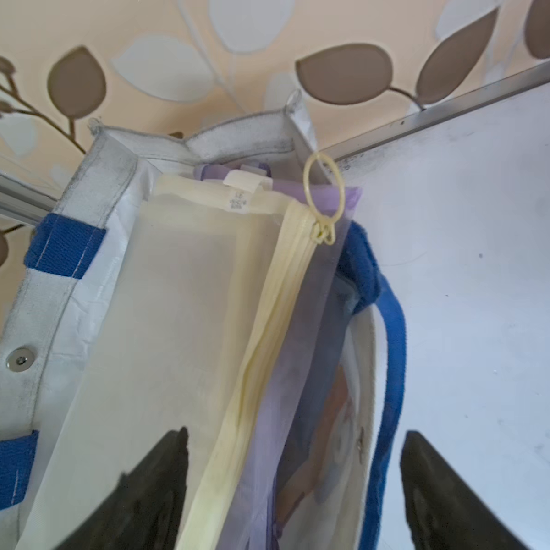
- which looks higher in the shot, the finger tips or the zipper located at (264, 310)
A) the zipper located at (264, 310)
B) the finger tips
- A
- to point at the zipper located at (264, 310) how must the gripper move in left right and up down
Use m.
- Left 0.014 m / up 0.011 m.
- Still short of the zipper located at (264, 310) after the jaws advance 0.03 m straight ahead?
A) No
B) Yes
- B
